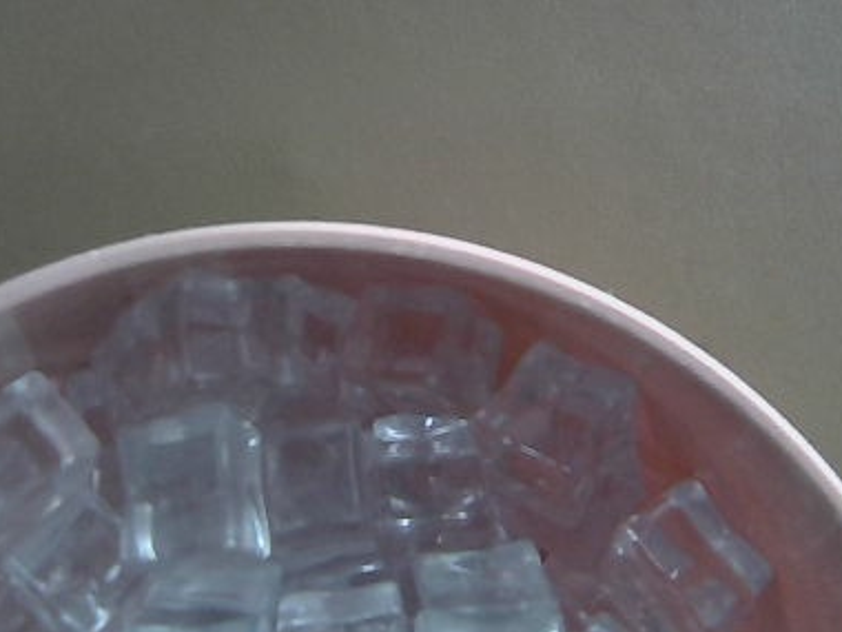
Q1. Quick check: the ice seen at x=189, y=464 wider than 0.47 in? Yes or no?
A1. Yes.

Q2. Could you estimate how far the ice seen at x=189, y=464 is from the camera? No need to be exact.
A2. About 7 in.

